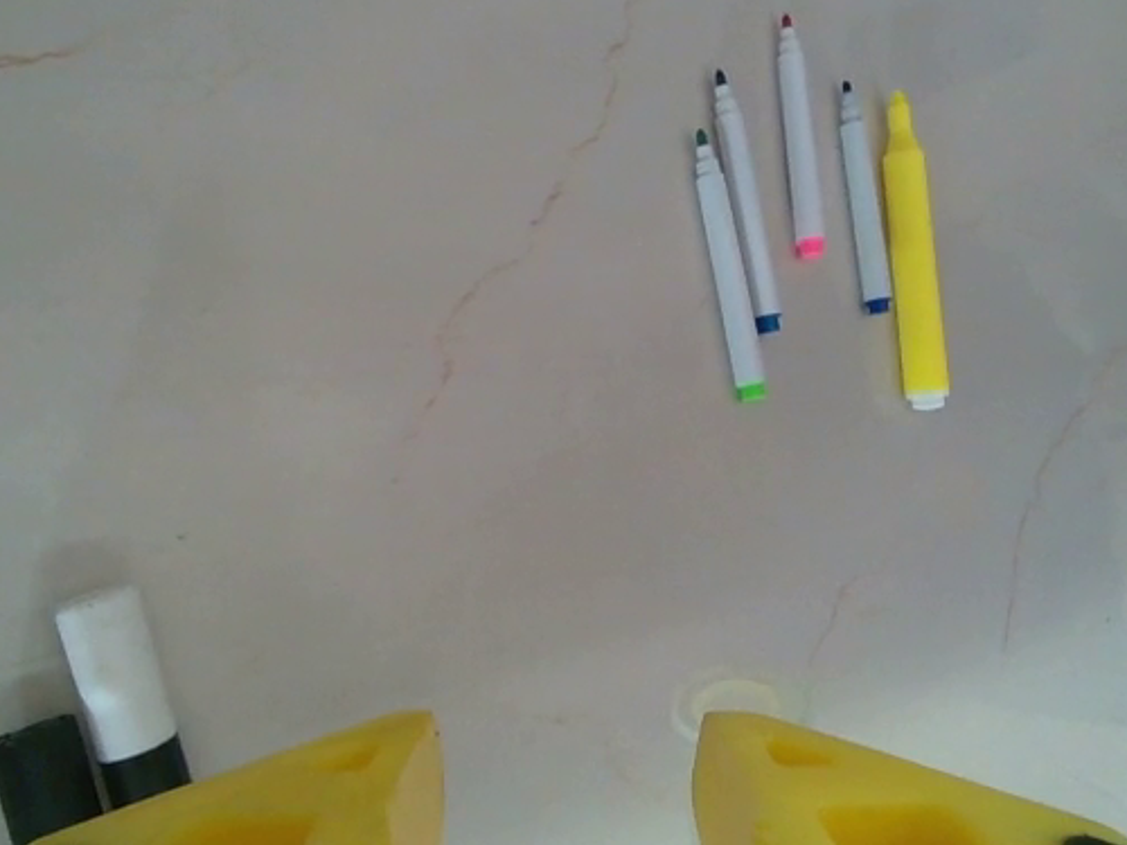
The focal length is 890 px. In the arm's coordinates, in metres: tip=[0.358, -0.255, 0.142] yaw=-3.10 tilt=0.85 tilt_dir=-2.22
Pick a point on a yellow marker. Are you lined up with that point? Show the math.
Yellow marker: at (904, 165)
Spot straight below the gripper: (243, 664)
Error right in the image ~ 0.230 m
Error up in the image ~ 0.169 m
Image right, in the arm's axes = (cos(yaw), sin(yaw)) = (cos(-3.10), sin(-3.10)) = (-0.999, -0.042)
Image up, in the arm's axes = (-sin(yaw), cos(yaw)) = (0.042, -0.999)
Move = error right * image right + error up * image up = 0.230 * (-0.999, -0.042) + 0.169 * (0.042, -0.999) = (-0.223, -0.178) m
Goal = tip + move = (0.358, -0.255) + (-0.223, -0.178) = (0.135, -0.433) m
Length of the move = sqrt((-0.223)**2 + (-0.178)**2) = 0.285 m
Lined up (within 0.02 m)? 0.285 >= 0.02, so no
